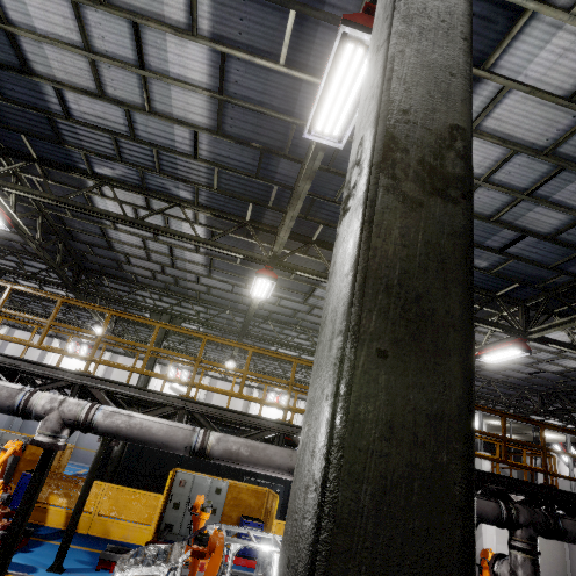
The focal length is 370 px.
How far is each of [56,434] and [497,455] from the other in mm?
12802

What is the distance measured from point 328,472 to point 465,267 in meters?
0.83

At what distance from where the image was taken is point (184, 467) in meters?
19.2

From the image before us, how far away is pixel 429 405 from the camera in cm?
111

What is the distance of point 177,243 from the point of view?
12.4m

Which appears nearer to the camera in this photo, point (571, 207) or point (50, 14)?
point (50, 14)

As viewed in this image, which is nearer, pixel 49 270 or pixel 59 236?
pixel 59 236

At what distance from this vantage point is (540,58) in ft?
16.8

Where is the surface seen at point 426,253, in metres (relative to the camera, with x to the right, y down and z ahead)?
(0.48, -0.12, 1.31)

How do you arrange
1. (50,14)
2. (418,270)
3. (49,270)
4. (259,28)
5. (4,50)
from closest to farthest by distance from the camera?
1. (418,270)
2. (259,28)
3. (50,14)
4. (4,50)
5. (49,270)

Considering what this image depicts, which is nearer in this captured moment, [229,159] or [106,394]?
[229,159]

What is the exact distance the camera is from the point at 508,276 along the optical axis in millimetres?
10204

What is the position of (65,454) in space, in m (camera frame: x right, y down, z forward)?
(-8.37, 6.25, 13.97)

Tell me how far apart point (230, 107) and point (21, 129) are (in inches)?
220

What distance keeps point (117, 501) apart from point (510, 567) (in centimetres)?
1155

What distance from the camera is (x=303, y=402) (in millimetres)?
31125

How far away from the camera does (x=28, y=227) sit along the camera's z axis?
13.6 m

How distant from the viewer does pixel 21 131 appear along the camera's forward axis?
8.67 meters

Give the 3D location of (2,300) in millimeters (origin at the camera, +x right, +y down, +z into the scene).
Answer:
(-5620, 234, 7236)

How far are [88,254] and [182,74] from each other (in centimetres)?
1082

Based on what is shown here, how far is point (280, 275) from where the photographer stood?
1298 centimetres

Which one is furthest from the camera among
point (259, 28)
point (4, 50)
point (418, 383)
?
point (4, 50)

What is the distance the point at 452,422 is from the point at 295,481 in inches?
21.7
